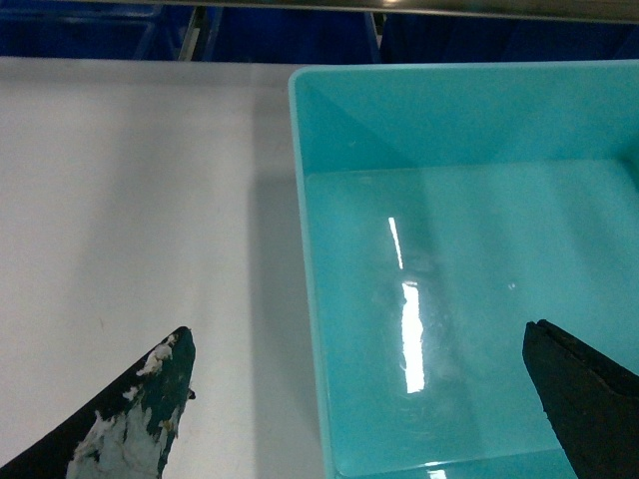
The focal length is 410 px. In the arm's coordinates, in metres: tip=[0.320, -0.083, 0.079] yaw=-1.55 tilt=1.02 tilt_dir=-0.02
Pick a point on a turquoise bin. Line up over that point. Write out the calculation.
Turquoise bin: pixel (469, 195)
Where the gripper would land: (325, 411)
Error right in the image ~ 0.120 m
Error up in the image ~ 0.163 m
Image right, in the arm's axes = (cos(yaw), sin(yaw)) = (cos(-1.55), sin(-1.55)) = (0.021, -1.000)
Image up, in the arm's axes = (-sin(yaw), cos(yaw)) = (1.000, 0.021)
Move = error right * image right + error up * image up = 0.120 * (0.021, -1.000) + 0.163 * (1.000, 0.021) = (0.166, -0.117) m
New position = tip + move = (0.320, -0.083) + (0.166, -0.117) = (0.486, -0.200) m
Distance to move = sqrt(0.166**2 + (-0.117)**2) = 0.203 m
Lined up already (within 0.02 m)? 0.203 >= 0.02, so no
